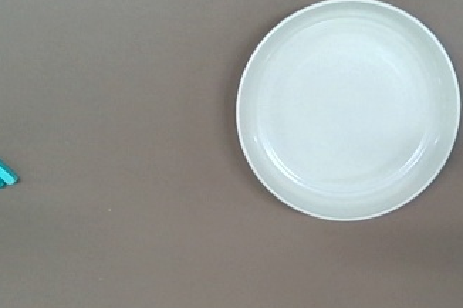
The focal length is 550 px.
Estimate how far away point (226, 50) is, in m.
0.490
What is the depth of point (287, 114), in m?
0.501
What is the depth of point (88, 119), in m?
0.505
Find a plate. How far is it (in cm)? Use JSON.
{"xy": [347, 101], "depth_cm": 50.0}
